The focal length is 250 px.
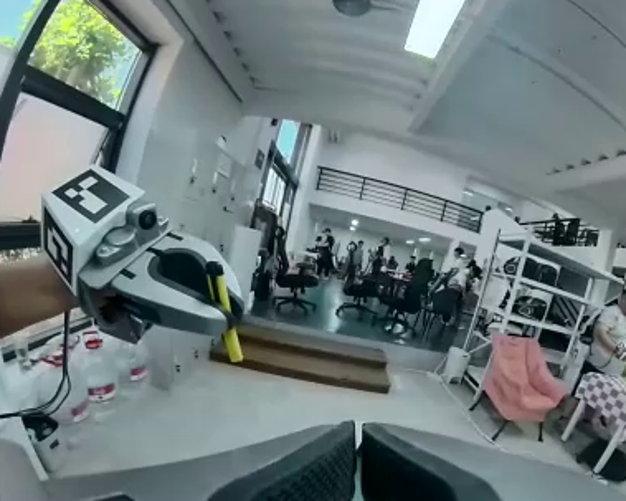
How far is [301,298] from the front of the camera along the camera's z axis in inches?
187.77

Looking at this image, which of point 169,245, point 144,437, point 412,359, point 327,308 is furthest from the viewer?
point 327,308

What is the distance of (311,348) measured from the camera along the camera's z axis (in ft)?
10.172

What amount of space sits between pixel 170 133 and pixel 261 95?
6.395 ft

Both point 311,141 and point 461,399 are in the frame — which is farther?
point 311,141

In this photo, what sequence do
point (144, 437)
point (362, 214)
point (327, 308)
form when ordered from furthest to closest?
point (362, 214)
point (327, 308)
point (144, 437)

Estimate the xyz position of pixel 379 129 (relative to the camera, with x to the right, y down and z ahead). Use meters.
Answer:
(0.844, -1.658, 3.205)

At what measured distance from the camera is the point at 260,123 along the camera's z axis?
13.973 ft

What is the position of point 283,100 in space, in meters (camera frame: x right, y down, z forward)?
(-0.466, -2.149, 3.418)

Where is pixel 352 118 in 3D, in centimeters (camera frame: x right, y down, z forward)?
(49.1, -181.3, 324.7)

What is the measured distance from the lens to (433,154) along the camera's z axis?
3.272 meters

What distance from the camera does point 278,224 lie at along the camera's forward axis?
511.8cm

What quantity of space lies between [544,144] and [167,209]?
436.6 cm

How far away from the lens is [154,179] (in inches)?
80.25

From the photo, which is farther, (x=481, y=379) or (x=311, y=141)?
(x=311, y=141)

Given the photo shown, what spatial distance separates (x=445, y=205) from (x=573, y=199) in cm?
321.2

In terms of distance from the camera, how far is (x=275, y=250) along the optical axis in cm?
488.0

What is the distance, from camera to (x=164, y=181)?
79.58 inches

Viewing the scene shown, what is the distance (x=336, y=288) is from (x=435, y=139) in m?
4.115

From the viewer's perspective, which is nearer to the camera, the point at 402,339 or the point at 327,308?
the point at 402,339

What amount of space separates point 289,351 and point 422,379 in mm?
1939

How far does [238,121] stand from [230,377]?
3428 millimetres

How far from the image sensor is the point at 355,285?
4589 millimetres
